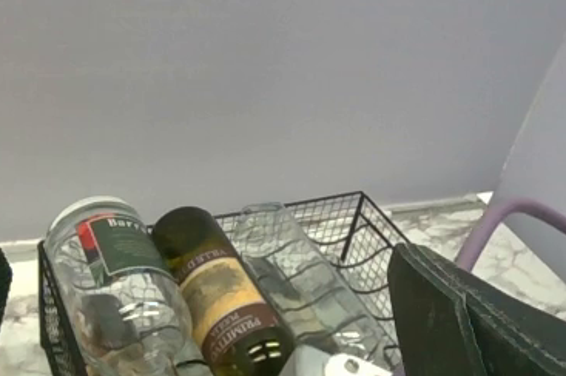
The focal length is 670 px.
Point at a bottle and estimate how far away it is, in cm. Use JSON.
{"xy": [121, 298], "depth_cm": 51.8}
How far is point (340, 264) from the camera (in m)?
0.881
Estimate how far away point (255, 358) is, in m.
0.521
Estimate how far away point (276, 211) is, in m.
0.706
